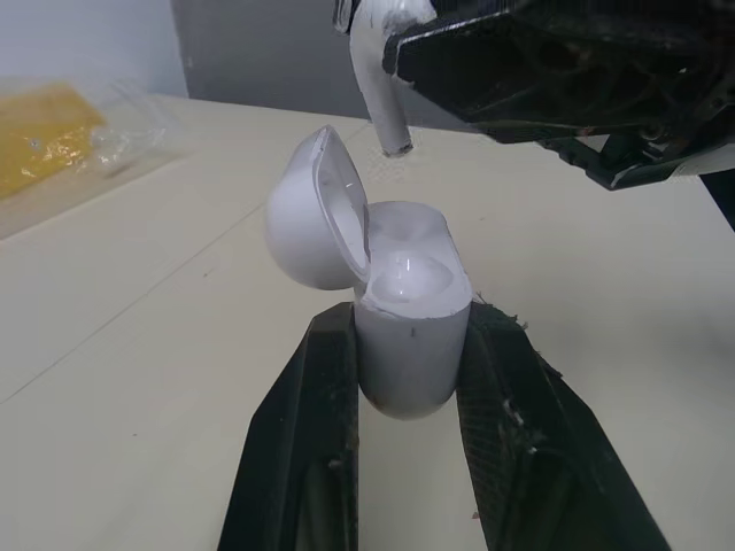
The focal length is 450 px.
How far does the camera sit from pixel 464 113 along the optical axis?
0.235 feet

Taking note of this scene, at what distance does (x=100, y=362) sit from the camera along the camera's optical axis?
0.242 meters

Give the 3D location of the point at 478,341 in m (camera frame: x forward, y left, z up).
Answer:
(0.075, -0.018, -0.011)

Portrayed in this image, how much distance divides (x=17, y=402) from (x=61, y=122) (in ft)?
1.014

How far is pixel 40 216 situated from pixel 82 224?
0.043 m

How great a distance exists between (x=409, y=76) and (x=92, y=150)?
1.489 feet

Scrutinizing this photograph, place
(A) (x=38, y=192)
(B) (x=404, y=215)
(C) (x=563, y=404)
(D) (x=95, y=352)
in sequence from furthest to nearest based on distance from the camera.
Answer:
1. (A) (x=38, y=192)
2. (D) (x=95, y=352)
3. (B) (x=404, y=215)
4. (C) (x=563, y=404)

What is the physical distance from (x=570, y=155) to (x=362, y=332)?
0.079 m

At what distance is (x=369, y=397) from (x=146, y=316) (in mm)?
231

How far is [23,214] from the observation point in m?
0.383

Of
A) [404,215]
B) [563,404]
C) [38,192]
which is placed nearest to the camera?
[563,404]

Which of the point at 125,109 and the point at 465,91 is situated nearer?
the point at 465,91

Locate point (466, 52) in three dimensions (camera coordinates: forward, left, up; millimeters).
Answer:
(65, -14, 32)

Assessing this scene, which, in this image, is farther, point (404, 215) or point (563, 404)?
point (404, 215)

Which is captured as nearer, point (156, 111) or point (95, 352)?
point (95, 352)

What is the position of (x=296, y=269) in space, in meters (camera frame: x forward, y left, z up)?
(0.078, 0.012, 0.001)

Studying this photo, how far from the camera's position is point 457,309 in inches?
2.93

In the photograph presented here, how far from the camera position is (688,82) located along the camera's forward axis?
7.5cm

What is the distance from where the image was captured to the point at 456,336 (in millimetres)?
77

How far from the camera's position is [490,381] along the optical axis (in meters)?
0.067

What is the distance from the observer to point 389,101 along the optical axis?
84mm

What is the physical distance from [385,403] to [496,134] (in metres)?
0.053

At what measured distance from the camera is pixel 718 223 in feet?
1.222
